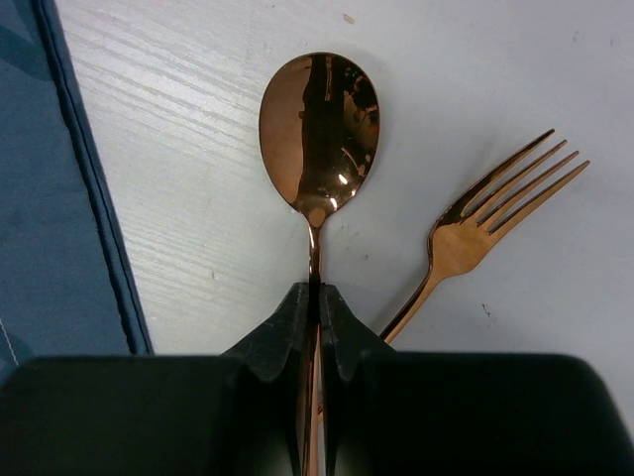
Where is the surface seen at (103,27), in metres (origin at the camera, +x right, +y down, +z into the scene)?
(-0.069, -0.069, 0.127)

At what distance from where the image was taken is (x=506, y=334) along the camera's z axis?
158mm

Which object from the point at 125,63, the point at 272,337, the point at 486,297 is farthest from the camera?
the point at 486,297

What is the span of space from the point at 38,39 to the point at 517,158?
169mm

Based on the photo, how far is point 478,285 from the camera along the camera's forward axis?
0.152 metres

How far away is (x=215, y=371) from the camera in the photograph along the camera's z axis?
0.128 ft

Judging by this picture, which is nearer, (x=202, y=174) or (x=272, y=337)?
(x=272, y=337)

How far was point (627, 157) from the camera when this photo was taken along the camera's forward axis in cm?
14.3

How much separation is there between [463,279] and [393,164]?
53mm

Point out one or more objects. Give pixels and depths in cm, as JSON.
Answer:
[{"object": "spoon", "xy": [318, 129], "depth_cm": 12.8}, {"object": "table", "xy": [189, 149], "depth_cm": 13.7}]

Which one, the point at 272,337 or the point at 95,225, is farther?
the point at 95,225

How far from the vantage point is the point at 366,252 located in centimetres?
14.8

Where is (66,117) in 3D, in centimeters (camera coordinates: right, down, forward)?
(-8.5, -4.1, 13.3)

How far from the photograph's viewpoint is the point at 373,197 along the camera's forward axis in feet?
0.470

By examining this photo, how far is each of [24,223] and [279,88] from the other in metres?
0.104

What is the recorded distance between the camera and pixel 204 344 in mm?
154

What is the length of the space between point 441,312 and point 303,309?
6.5cm

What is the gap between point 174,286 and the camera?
14.8 cm
